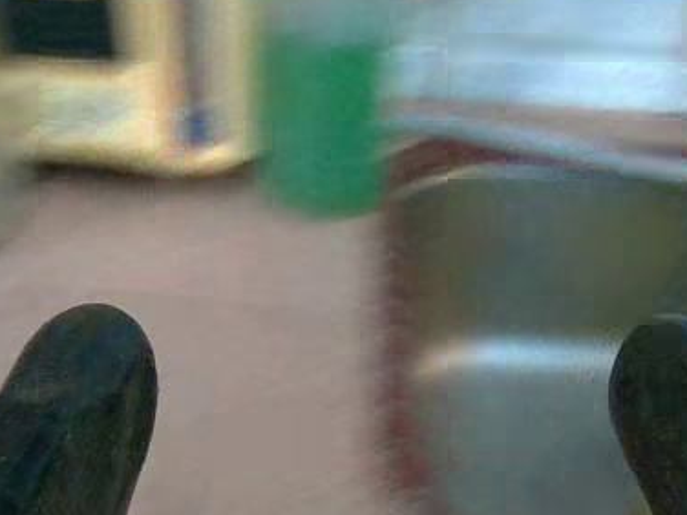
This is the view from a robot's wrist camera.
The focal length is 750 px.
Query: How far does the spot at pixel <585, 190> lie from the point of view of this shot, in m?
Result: Somewhere near 0.451 metres.
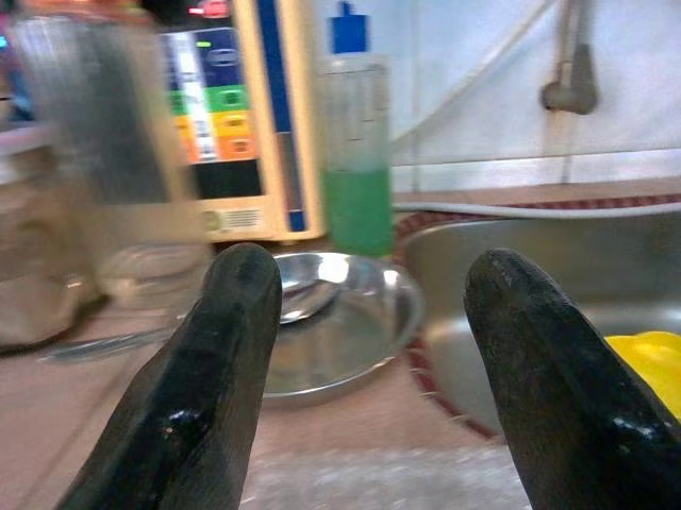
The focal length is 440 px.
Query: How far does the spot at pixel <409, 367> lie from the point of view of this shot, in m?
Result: Somewhere near 0.258 metres.
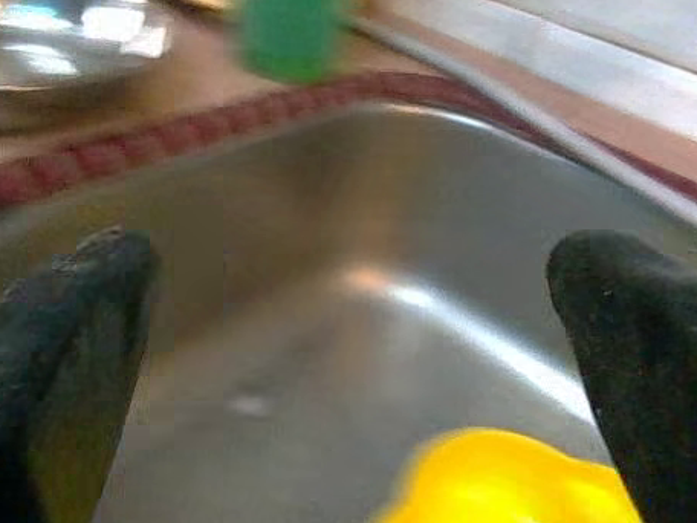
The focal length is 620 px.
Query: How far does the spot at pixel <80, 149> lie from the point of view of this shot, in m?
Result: Somewhere near 0.244 metres.
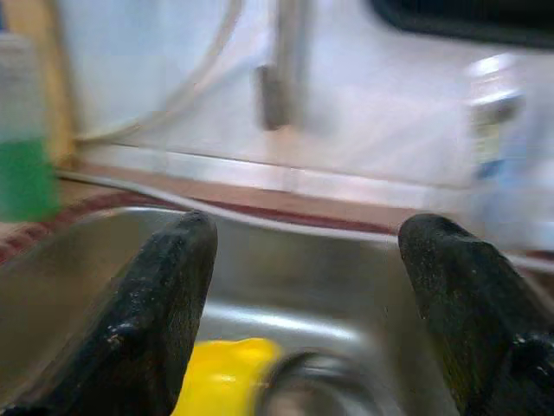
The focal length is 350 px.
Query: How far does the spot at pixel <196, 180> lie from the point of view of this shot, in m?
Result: Somewhere near 0.503 metres.
